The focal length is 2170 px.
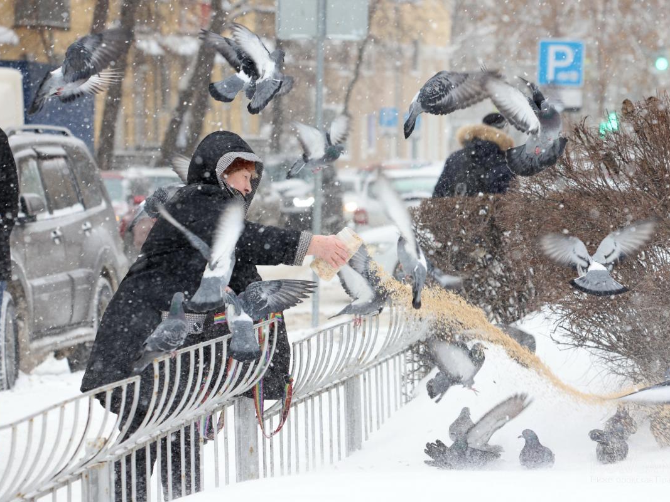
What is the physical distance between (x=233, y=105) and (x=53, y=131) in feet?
186

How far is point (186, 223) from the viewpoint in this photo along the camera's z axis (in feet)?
26.6

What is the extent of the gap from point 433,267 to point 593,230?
2.24m

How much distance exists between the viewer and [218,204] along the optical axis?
8.13 metres

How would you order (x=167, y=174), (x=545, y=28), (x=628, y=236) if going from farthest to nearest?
(x=545, y=28) → (x=167, y=174) → (x=628, y=236)

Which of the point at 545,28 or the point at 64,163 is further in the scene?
the point at 545,28

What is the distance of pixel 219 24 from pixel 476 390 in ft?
76.3

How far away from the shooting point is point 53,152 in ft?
55.4

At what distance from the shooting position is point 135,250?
23.4 m

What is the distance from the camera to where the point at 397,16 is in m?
57.7

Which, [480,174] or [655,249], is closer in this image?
[655,249]

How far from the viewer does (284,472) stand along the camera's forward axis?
1004 centimetres

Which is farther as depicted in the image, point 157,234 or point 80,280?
point 80,280

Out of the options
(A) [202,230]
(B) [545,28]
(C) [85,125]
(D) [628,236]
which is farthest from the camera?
(B) [545,28]

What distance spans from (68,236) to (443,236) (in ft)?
12.9

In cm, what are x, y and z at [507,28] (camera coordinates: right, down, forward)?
(497, -641, 6239)

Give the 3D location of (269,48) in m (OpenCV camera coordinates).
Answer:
(-0.34, -1.04, 11.06)

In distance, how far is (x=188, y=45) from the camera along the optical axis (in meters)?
49.4

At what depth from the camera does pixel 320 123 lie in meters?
20.8

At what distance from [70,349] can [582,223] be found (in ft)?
24.8

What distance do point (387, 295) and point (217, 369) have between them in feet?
9.42

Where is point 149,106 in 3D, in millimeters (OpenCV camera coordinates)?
(-6287, -4891, 73578)

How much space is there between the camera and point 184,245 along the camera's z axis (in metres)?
8.35
